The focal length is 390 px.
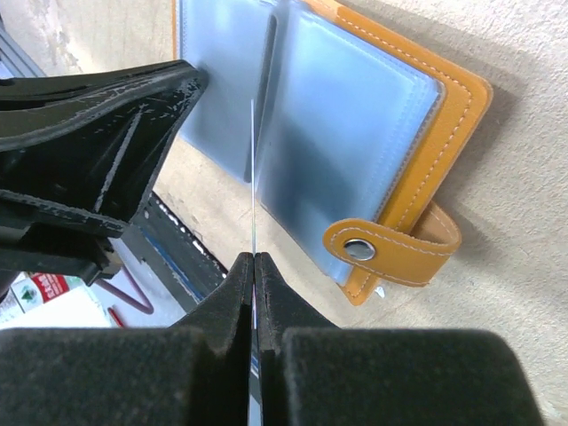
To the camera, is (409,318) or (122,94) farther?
(409,318)

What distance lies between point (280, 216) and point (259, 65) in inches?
2.76

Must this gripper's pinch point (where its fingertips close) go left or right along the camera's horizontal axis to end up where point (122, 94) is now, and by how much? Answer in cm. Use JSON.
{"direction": "left", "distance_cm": 5.3}

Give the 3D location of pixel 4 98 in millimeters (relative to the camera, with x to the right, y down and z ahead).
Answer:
(-102, -42, 133)

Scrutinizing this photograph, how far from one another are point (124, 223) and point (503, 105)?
155mm

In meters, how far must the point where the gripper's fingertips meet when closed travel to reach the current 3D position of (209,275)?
0.172

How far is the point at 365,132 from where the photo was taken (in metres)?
0.132

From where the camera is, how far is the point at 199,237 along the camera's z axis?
0.301 m

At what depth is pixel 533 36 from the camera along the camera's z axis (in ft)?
0.332

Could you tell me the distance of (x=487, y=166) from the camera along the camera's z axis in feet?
0.401

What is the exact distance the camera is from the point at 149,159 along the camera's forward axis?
0.180 meters

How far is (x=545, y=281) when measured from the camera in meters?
0.124

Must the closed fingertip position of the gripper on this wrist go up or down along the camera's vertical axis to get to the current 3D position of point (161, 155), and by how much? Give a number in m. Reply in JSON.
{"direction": "up", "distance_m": 0.045}

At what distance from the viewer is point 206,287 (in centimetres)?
32.3

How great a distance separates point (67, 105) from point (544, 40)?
152 millimetres

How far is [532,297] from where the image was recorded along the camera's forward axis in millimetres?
129

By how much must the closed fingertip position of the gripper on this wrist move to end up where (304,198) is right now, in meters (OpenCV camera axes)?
(0.020, -0.024, 0.020)

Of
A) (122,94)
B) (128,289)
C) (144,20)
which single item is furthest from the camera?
(128,289)

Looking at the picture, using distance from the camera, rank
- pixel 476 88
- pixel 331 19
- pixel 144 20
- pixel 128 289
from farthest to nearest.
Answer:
pixel 128 289, pixel 144 20, pixel 331 19, pixel 476 88

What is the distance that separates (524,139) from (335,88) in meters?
0.059

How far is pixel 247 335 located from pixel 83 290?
33.24 inches

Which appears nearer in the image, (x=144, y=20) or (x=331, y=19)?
(x=331, y=19)

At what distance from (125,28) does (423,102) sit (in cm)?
21.9

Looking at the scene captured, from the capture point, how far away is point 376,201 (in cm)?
14.0

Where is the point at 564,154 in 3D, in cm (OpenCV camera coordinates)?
(7.4, -1.5, 10.7)

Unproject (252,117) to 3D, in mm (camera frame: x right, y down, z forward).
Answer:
(-14, -42, 169)

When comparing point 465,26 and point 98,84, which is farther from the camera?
point 98,84
